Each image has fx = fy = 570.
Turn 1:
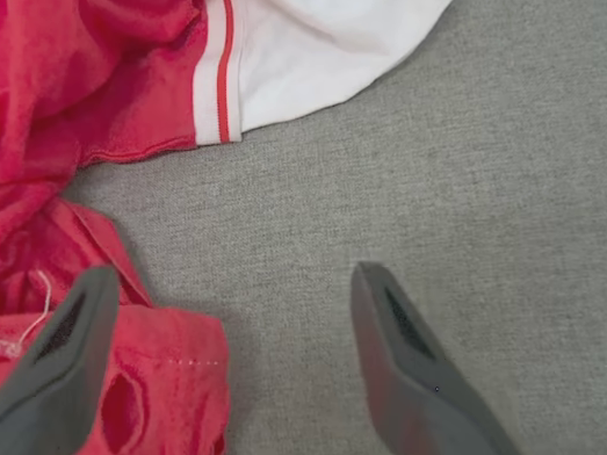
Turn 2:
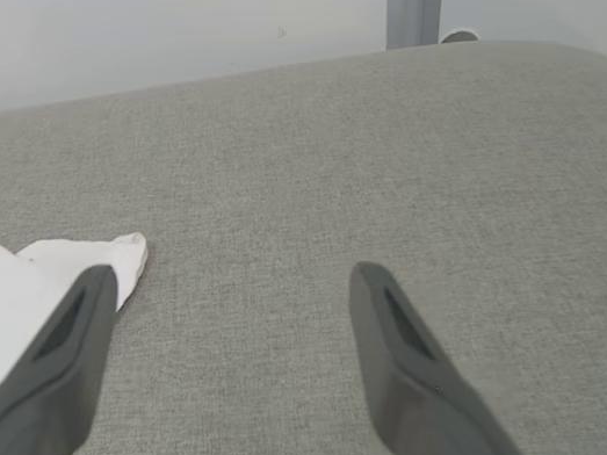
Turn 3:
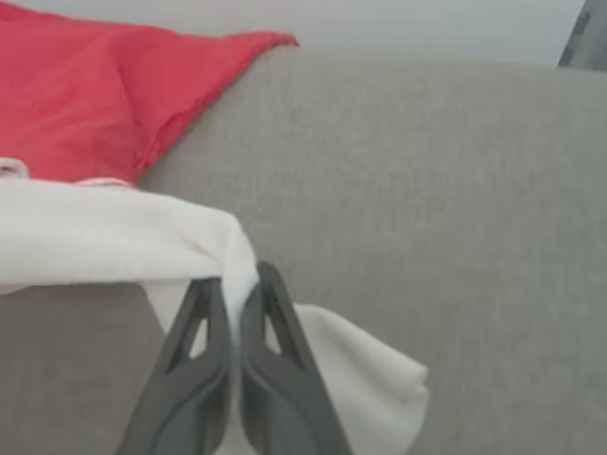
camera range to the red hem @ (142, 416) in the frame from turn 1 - 0.163 meters.
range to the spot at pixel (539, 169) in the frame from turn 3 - 0.298 meters.
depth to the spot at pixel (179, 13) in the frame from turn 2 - 0.500 meters.
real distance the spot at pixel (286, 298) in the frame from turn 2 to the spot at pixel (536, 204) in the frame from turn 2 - 0.119 meters.
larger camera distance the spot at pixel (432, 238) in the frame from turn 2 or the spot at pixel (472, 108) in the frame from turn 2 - The spot at pixel (472, 108) in the frame from turn 2.
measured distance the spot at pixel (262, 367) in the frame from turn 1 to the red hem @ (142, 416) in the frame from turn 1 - 0.041 meters.
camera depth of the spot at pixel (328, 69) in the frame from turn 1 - 0.210 meters.
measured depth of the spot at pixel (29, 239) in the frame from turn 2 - 0.262 meters.
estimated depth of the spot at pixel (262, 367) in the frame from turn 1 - 0.185 meters.
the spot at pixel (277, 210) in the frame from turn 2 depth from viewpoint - 0.268 meters.
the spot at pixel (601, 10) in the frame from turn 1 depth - 0.209 meters.
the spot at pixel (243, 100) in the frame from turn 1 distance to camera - 0.213 meters.
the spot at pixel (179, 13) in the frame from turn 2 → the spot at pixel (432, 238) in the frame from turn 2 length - 0.356 meters.
